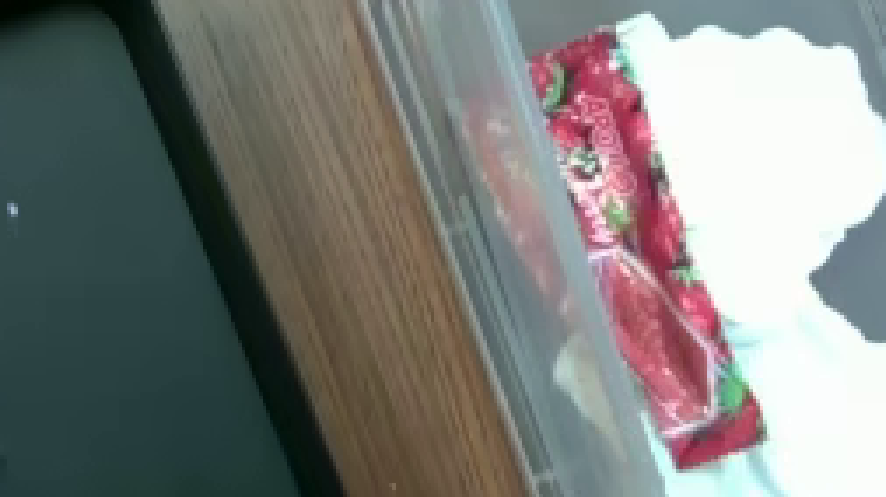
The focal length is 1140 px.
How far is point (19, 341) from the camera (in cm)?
35.2
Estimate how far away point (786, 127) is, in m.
0.377
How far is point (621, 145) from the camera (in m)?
0.361
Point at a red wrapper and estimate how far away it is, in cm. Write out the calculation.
Position in the image: (667, 323)
Opposite edges: (564, 48), (719, 457)
Size in the image = √((719 - 564)² + (457 - 48)²) = 437 px
Real size ≈ 13.5 cm
Depth = focal length × real size / size in the image = 1140 × 13.5 / 437 = 35.2 cm
